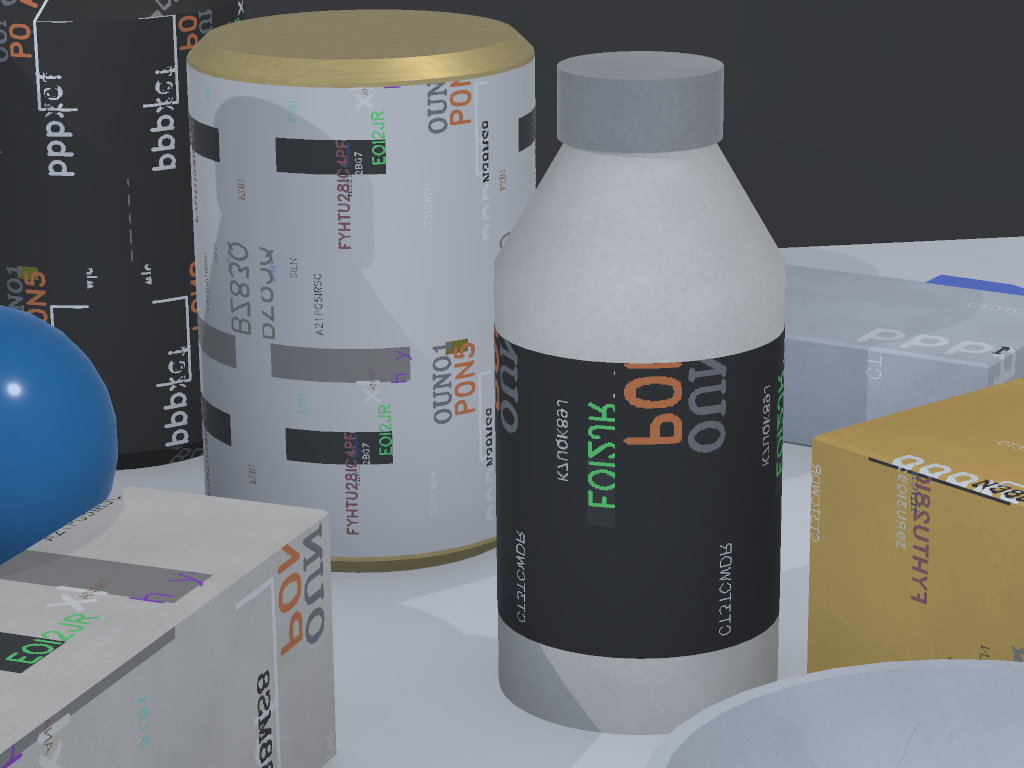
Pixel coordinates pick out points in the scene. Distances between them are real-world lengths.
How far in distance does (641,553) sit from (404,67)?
12.1 centimetres

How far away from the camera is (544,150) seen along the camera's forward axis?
3.636ft

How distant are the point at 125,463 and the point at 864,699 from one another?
26.3cm

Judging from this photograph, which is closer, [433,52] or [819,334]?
[433,52]

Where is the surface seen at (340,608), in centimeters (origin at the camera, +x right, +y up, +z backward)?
(-3.5, -4.6, -56.2)

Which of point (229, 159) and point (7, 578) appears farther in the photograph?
point (229, 159)

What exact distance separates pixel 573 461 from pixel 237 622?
73 mm

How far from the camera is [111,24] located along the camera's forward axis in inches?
24.22

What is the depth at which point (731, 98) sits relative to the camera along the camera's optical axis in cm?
111.4

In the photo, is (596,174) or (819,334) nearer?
(596,174)

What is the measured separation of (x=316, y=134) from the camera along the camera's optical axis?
1.810ft

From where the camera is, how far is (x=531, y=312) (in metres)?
0.49

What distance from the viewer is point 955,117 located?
113.2cm

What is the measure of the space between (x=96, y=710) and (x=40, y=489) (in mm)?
150

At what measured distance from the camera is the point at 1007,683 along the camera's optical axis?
1.422 feet

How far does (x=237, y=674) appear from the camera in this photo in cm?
45.0

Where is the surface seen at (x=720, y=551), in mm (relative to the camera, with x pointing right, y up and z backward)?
(38, -30, -493)
